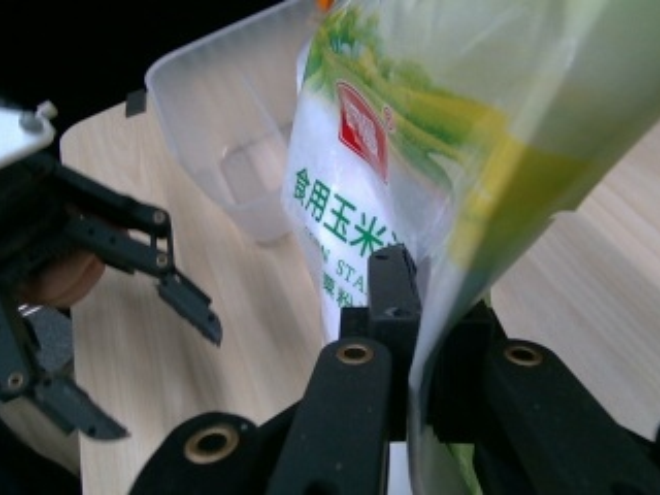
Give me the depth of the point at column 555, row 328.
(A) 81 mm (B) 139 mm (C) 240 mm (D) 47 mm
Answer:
C
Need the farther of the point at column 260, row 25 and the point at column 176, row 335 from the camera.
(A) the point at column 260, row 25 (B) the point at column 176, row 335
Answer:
A
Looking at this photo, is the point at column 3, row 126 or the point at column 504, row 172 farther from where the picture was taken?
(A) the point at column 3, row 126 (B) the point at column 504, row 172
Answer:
A
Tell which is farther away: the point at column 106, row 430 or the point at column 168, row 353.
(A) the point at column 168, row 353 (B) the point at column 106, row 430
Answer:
A
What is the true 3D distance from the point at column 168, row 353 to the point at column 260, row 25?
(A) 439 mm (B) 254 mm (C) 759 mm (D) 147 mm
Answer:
B
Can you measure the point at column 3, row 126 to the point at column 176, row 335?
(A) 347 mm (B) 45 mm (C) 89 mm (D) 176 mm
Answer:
D
